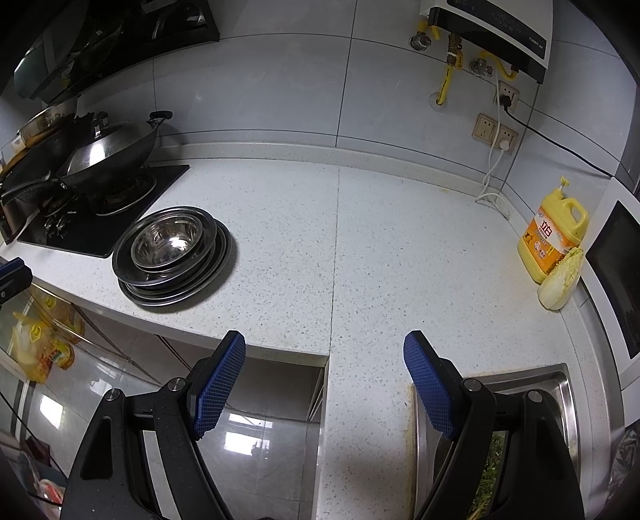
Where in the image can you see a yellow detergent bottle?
[554,240]

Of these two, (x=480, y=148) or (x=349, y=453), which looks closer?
(x=349, y=453)

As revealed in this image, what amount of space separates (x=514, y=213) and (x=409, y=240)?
1.476 feet

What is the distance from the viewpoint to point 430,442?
205 millimetres

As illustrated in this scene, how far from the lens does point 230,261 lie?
370 millimetres

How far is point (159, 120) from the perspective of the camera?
1.604 feet

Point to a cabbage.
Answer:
(560,284)

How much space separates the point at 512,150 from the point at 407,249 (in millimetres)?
570

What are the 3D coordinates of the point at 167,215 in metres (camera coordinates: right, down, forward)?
(-0.267, -0.094, 0.359)

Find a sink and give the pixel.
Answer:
(560,384)

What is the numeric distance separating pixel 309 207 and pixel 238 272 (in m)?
0.214

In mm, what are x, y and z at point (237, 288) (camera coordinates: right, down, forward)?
(-120, 27, 335)

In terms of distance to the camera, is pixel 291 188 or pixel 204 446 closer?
pixel 291 188

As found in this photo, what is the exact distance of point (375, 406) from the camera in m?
0.242

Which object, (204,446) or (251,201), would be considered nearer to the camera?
(251,201)

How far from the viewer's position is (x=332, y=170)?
0.625 metres

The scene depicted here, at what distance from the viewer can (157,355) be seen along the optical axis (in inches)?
17.84

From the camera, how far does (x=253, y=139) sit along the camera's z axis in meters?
0.624

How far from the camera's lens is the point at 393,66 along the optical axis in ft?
1.454

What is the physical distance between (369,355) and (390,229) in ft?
0.895
